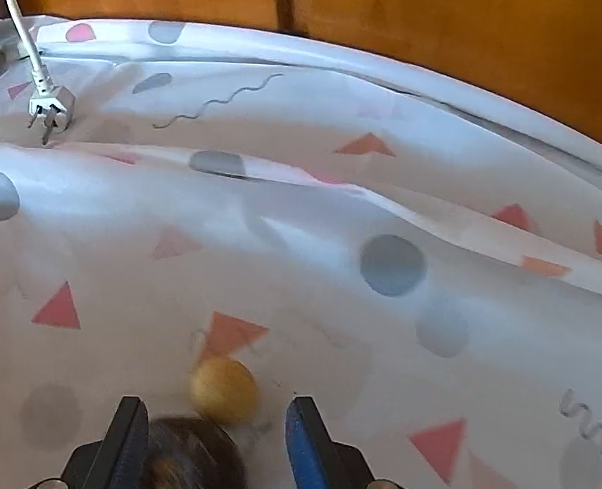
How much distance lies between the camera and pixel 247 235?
205 mm

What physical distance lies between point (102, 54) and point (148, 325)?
0.262 meters

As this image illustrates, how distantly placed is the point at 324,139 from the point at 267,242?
0.084 metres

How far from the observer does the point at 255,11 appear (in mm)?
288

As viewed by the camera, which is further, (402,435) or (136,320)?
(136,320)

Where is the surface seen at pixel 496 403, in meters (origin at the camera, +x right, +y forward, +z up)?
(0.090, 0.170, -0.066)

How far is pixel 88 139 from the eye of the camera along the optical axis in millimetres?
256

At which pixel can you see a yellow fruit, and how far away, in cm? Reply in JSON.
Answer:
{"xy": [224, 390], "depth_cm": 15.0}

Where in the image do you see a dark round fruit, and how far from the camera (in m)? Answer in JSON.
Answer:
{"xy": [191, 478], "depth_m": 0.123}

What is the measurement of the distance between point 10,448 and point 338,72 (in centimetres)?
27.3

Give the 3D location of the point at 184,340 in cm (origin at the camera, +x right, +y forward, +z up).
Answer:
(-5.0, 18.0, -4.2)

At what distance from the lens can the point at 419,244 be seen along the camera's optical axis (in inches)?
7.67

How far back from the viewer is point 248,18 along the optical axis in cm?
29.5

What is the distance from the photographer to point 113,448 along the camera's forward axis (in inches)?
3.17

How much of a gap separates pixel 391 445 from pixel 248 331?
7.8 centimetres

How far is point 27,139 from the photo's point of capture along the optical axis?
10.20 inches

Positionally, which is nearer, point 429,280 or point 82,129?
point 429,280

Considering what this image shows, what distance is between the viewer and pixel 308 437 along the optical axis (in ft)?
0.310

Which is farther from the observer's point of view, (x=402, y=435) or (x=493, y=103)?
(x=493, y=103)
